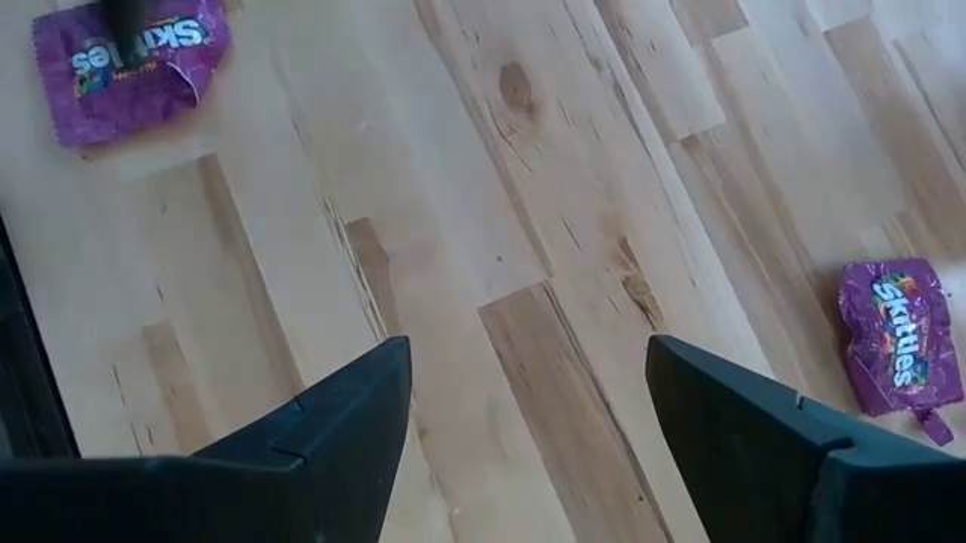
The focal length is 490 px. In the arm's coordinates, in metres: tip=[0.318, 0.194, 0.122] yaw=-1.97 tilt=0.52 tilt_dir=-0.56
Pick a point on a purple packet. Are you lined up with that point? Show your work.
Purple packet: pixel (112, 98)
Spot straight below the gripper: (490, 353)
Offset right in the image ≈ -0.181 m
Offset up in the image ≈ 0.118 m
Image right, in the arm's axes = (cos(yaw), sin(yaw)) = (cos(-1.97), sin(-1.97)) = (-0.389, -0.921)
Image up, in the arm's axes = (-sin(yaw), cos(yaw)) = (0.921, -0.389)
Move = offset right × image right + offset up × image up = -0.181 × (-0.389, -0.921) + 0.118 × (0.921, -0.389) = (0.179, 0.121) m
Goal = tip + move = (0.318, 0.194) + (0.179, 0.121) = (0.497, 0.315) m
Length of the move = √(0.179² + 0.121²) = 0.216 m
Lined up (within 0.02 m)? 0.216 ≥ 0.02, so no
